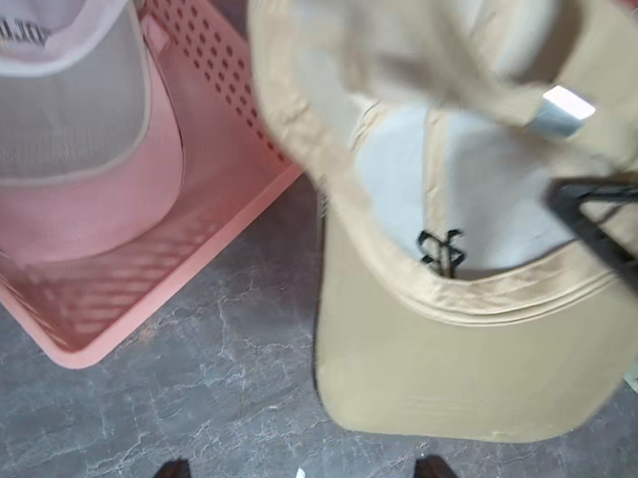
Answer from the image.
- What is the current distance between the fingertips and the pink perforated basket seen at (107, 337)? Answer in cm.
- 18.4 centimeters
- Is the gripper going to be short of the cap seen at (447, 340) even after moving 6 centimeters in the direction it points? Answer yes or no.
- Yes
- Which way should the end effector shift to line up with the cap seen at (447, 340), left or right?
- Right
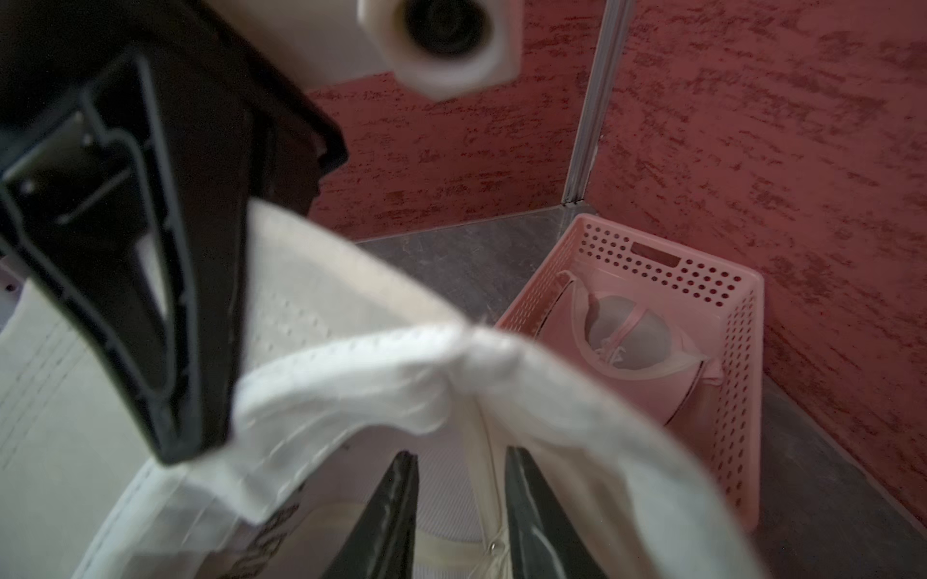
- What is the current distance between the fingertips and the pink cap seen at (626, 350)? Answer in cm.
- 41.0 centimeters
